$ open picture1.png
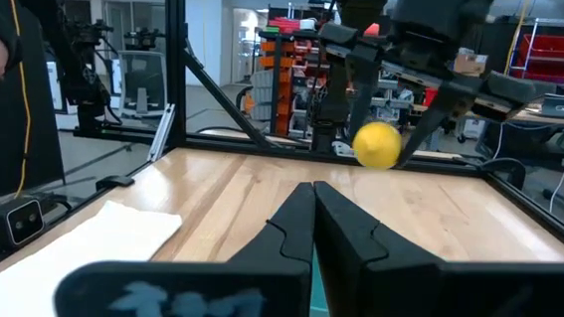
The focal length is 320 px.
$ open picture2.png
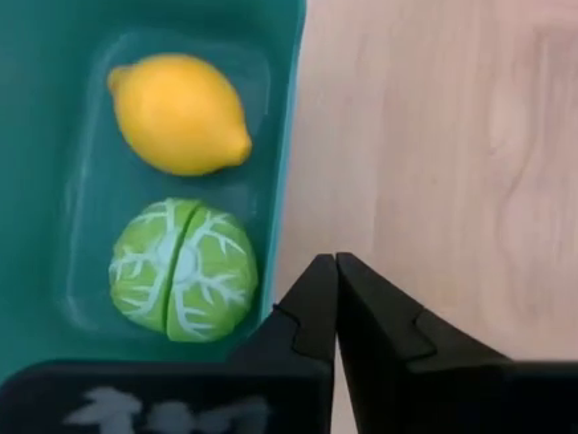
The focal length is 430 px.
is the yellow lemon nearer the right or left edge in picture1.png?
right
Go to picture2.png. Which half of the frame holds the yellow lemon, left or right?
left
